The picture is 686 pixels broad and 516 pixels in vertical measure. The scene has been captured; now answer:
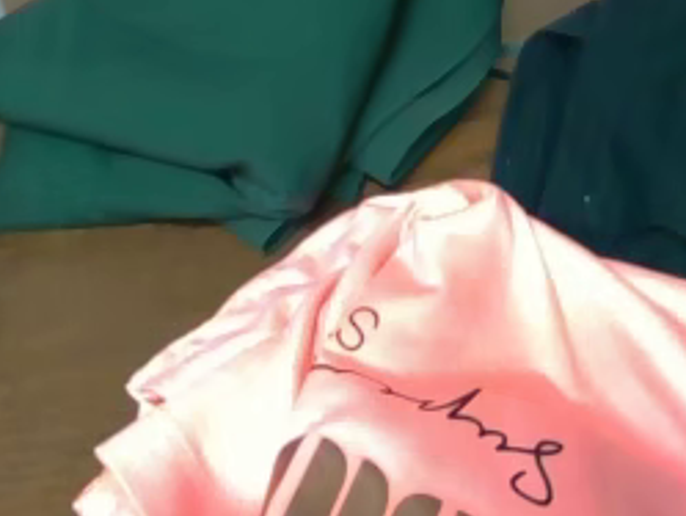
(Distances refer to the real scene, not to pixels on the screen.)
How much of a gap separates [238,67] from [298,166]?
4.4 centimetres

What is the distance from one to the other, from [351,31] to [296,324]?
0.440 feet

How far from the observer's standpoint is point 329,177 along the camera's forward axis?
11.84 inches

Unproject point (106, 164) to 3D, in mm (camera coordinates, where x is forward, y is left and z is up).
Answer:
(314, 85, 34)

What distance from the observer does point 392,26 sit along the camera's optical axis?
322mm

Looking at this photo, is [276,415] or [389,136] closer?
[276,415]

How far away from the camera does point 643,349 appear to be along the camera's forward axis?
221mm

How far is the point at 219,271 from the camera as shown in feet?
0.997

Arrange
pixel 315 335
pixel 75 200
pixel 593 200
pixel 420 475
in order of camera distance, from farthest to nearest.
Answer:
pixel 75 200 → pixel 593 200 → pixel 315 335 → pixel 420 475

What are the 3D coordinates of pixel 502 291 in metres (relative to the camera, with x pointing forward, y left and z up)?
(0.227, -0.039, -0.008)

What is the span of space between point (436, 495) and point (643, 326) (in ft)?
0.246

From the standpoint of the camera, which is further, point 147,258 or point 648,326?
point 147,258

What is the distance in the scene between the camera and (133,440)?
196 millimetres

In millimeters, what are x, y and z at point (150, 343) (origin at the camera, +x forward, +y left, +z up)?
(285, 63, -27)

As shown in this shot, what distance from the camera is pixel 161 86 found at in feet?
0.989

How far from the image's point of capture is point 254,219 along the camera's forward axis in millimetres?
307

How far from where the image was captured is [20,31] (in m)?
0.326

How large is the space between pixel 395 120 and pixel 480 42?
1.83 inches

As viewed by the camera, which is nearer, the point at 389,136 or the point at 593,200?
the point at 593,200

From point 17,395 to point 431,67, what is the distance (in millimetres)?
183

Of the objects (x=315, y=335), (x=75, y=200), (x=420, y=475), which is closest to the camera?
(x=420, y=475)

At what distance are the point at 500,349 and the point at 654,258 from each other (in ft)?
0.234

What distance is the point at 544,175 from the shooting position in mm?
290
